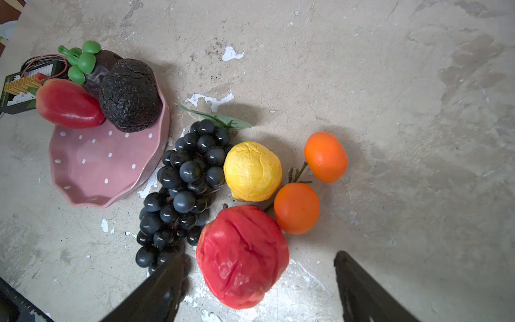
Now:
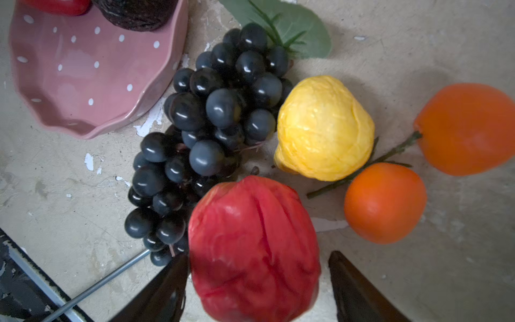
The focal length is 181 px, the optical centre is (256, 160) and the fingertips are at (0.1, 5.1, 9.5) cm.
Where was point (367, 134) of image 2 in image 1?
[268, 169]
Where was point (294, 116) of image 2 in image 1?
[229, 168]
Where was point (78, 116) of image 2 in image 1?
[97, 192]
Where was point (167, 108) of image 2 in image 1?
[158, 177]
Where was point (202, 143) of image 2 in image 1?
[180, 193]
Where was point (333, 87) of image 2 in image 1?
[248, 148]
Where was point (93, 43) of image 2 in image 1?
[107, 141]
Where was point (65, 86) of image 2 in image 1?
[87, 173]
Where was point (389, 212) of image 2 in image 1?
[294, 212]
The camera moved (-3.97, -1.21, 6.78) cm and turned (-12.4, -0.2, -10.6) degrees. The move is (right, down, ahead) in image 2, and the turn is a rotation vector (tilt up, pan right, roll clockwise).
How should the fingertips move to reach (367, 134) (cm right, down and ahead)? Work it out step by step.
Match in image 1: (268, 169)
Lens distortion: small
With the camera's turn undone = (268, 169) rotated by (12.4, 0.2, 10.6) degrees = (271, 132)
Shift in x = 271 - 367 = -96 px
Pixels from centre = 271 - 256 = 15 px
Depth = (focal length × move right - pixels from centre × move ahead) / shift = (181 × (-3.97) - 15 × 6.78) / (-96) = (-718.57 - 101.7) / (-96) = -820.27 / (-96) = 8.5 cm
Right of the camera = (x - centre x) × depth / focal length = (367 - 256) × 8.5 / 181 = 5.2 cm
Down from the camera = (y - centre y) × depth / focal length = (134 - 160) × 8.5 / 181 = -1.2 cm
From the fingertips = (right, down, depth) - fingertips = (5.2, -1.2, 8.5) - (0.1, 5.1, 9.5) = (5.1, -6.3, -1.0) cm
Is that point where the fingertips would close? no
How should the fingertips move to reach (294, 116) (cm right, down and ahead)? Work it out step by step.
Match in image 1: (229, 168)
Lens distortion: small
With the camera's turn undone = (229, 168) rotated by (12.4, 0.2, 10.6) degrees = (232, 124)
Shift in x = 232 - 294 = -62 px
Pixels from centre = 232 - 256 = -24 px
Depth = (focal length × move right - pixels from centre × move ahead) / shift = (181 × (-3.97) - (-24) × 6.78) / (-62) = (-718.57 - (-162.72)) / (-62) = -555.85 / (-62) = 9.0 cm
Right of the camera = (x - centre x) × depth / focal length = (294 - 256) × 9.0 / 181 = 1.9 cm
Down from the camera = (y - centre y) × depth / focal length = (116 - 160) × 9.0 / 181 = -2.2 cm
From the fingertips = (right, down, depth) - fingertips = (1.9, -2.2, 9.0) - (0.1, 5.1, 9.5) = (1.8, -7.3, -0.5) cm
Is that point where the fingertips would close? no
